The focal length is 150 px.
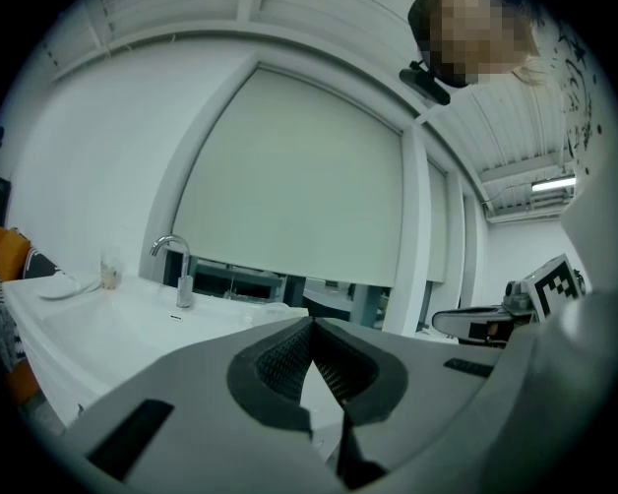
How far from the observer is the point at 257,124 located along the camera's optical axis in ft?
2.49

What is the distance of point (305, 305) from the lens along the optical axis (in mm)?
1520

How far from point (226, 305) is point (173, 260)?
503 mm

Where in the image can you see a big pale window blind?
[289, 172]

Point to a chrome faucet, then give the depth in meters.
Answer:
(185, 291), 0.405 meters

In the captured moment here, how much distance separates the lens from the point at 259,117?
0.76 m

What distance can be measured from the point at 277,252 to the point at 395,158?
137.2cm

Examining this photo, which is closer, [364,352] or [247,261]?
[364,352]

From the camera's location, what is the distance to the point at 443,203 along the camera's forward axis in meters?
1.52

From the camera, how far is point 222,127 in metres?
0.69

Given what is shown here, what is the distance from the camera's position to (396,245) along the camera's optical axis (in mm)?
1122

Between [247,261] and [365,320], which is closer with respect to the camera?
[247,261]

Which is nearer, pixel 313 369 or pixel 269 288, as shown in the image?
pixel 313 369

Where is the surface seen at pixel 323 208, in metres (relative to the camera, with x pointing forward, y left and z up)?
(0.898, -0.088, 0.241)

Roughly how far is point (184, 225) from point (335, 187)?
2.998ft

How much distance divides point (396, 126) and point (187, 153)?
1.89m

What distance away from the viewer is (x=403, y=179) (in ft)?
3.92

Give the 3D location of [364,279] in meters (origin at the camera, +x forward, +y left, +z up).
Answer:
(0.998, -0.391, -0.234)

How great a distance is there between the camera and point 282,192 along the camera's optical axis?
81.4 centimetres
